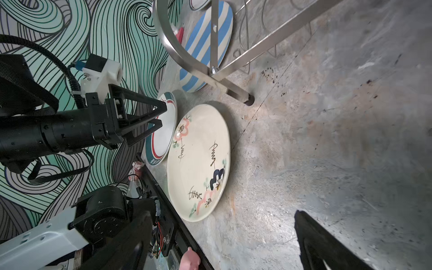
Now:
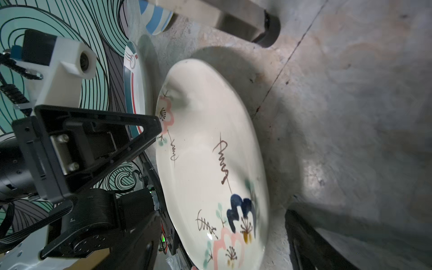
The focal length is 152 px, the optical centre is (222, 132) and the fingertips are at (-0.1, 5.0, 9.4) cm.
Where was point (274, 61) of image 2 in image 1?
[252, 111]
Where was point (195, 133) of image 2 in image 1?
[199, 141]
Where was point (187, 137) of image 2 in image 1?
[194, 143]
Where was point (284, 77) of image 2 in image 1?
[255, 117]
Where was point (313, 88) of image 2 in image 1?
[265, 121]
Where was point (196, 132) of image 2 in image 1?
[200, 140]
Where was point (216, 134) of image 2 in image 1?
[212, 140]
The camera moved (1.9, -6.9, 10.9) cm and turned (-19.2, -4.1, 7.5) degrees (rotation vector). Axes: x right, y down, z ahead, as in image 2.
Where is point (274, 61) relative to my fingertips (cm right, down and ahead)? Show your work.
Same point in image 1: (252, 111)
Lens distortion: small, but non-square pixels can throw off triangulation
Depth ≈ 9.2 cm
Right of the camera ≈ 3.2 cm
Down from the camera ≈ -4.0 cm
Offset = (right, down, depth) - fingertips = (3.2, -4.0, 9.2) - (-0.1, 5.0, 9.4) = (3.3, -9.0, -0.2) cm
Between the fingers? no
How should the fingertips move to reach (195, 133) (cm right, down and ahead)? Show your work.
Same point in image 1: (199, 141)
Lens distortion: small
With the camera's turn undone = (199, 141) rotated by (19.2, 4.1, -7.5) degrees = (207, 92)
Shift in y = 92 - 133 = -41 px
Pixels from centre = 92 - 132 = -40 px
Depth = (focal length × move down - pixels from centre × move ahead) / shift = (152 × (-6.9) - (-40) × 10.9) / (-41) = (-1048.8 - (-436)) / (-41) = -612.8 / (-41) = 14.9 cm
Right of the camera = (x - centre x) × depth / focal length = (195 - 222) × 14.9 / 152 = -2.6 cm
Down from the camera = (y - centre y) × depth / focal length = (133 - 132) × 14.9 / 152 = 0.1 cm
Offset = (right, down, depth) - fingertips = (-2.6, 0.1, 14.9) - (-0.1, 5.0, 9.4) = (-2.5, -4.9, 5.5) cm
Between the fingers? no
